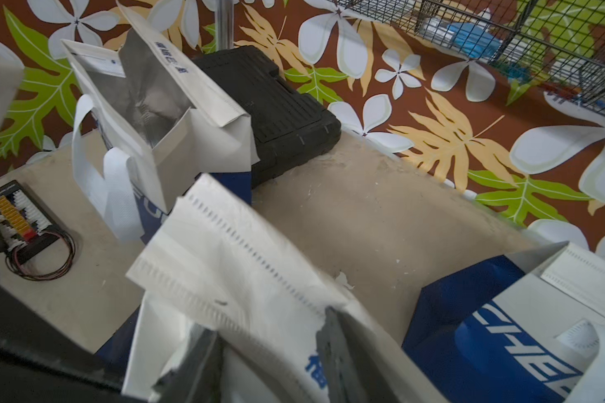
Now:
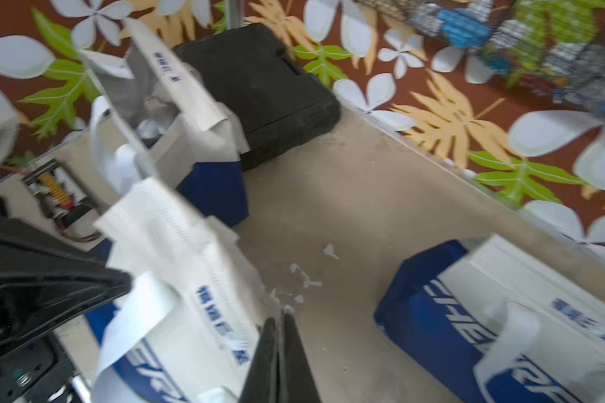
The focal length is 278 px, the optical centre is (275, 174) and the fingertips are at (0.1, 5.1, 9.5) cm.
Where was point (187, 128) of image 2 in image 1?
[196, 125]
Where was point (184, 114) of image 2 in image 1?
[193, 108]
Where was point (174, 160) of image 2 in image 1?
[175, 169]
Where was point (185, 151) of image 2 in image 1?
[191, 157]
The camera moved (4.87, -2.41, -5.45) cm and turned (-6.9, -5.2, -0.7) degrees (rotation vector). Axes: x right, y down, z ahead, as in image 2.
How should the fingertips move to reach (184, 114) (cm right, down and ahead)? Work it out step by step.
Same point in image 1: (193, 108)
Lens distortion: small
Corrected for the turn = (193, 108) rotated by (6.9, 5.2, 0.7) degrees = (218, 72)
Shift in y = 72 - 114 = -42 px
Pixels from centre = 72 - 174 = -102 px
Depth = (focal length · move down - pixels from centre · move ahead) / shift = (278 · (-2.41) - (-102) · (-5.45)) / (-42) = (-669.98 - 555.9) / (-42) = -1225.88 / (-42) = 29.2 cm
Right of the camera ≈ -9.6 cm
Down from the camera ≈ -5.9 cm
Offset = (right, down, depth) - fingertips = (-9.6, -5.9, 29.2) - (0.1, 5.1, 9.5) = (-9.7, -11.0, 19.7) cm
If I closed now, would that point be between the fingertips? no
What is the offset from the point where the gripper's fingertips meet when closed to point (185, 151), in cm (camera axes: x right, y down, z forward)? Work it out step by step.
Same point in image 1: (191, 157)
Lens distortion: small
Corrected for the turn = (191, 157) rotated by (6.9, 5.2, 0.7) degrees = (217, 123)
Shift in x = 217 - 185 = 32 px
Pixels from centre = 217 - 275 = -58 px
Depth = (focal length · move right - pixels from centre · move ahead) / shift = (278 · 4.87 - (-58) · (-5.45)) / 32 = (1353.86 - 316.1) / 32 = 1037.76 / 32 = 32.4 cm
Right of the camera ≈ -10.5 cm
Down from the camera ≈ -2.5 cm
Offset = (right, down, depth) - fingertips = (-10.5, -2.5, 32.4) - (0.1, 5.1, 9.5) = (-10.6, -7.6, 22.9) cm
If I closed now, would that point be between the fingertips? no
